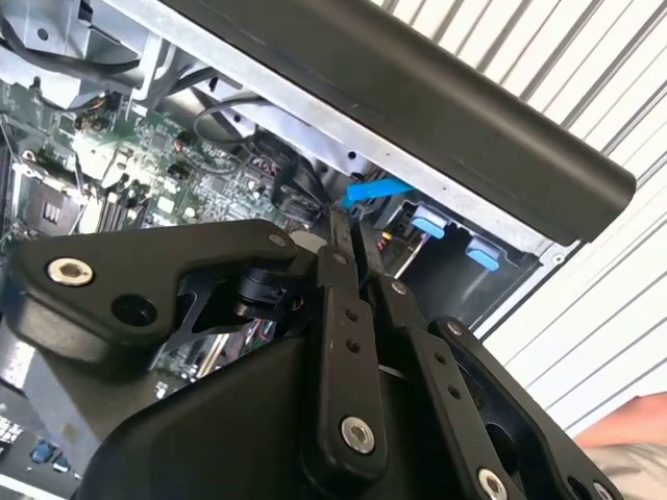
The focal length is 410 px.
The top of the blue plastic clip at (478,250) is 6.0 inches above the tabletop.
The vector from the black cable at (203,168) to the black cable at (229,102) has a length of 4.9 inches.
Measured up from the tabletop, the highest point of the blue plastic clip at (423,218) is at 5.9 inches.
